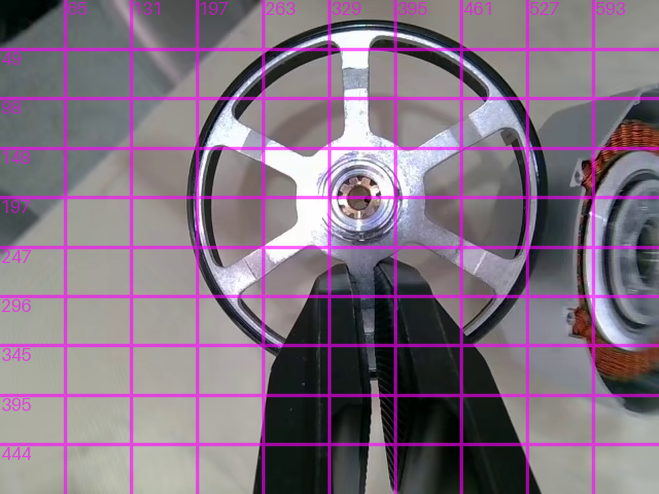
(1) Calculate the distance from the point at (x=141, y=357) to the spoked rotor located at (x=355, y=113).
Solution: roughly 9.2 cm
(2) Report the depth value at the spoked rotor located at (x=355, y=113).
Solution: roughly 9.7 cm
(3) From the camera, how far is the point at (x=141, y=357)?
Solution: roughly 12.0 cm
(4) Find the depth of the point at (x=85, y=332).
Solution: roughly 11.8 cm
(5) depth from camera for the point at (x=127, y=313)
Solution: roughly 11.9 cm
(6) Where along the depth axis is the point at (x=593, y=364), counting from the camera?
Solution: roughly 11.2 cm
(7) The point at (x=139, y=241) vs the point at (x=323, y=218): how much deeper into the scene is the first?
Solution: roughly 2.4 cm
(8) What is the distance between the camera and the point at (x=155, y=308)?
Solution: roughly 12.0 cm
